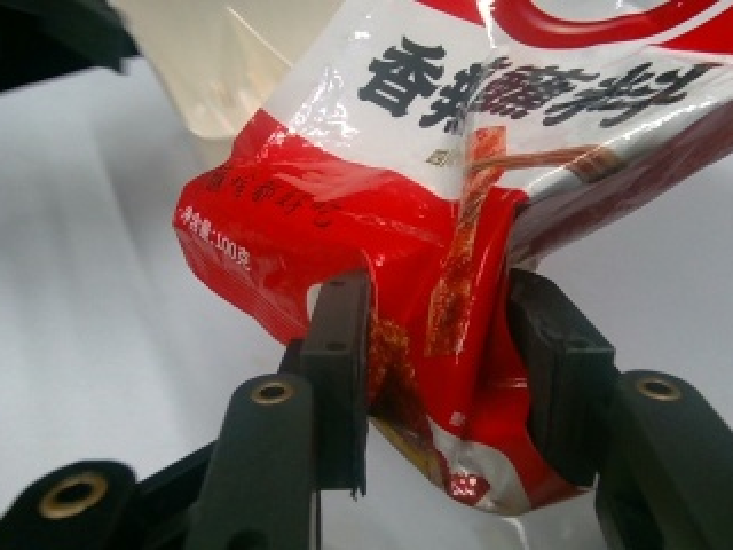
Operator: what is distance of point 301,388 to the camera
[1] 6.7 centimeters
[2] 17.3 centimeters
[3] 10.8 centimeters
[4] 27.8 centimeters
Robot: [1]
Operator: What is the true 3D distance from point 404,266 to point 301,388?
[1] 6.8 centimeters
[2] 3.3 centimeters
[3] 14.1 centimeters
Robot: [2]
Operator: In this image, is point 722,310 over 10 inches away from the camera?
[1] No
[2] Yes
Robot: [1]
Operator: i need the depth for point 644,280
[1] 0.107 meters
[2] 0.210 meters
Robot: [2]
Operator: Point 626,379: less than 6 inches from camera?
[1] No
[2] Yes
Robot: [2]
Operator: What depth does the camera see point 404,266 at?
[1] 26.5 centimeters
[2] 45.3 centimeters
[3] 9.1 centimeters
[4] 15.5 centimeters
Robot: [3]
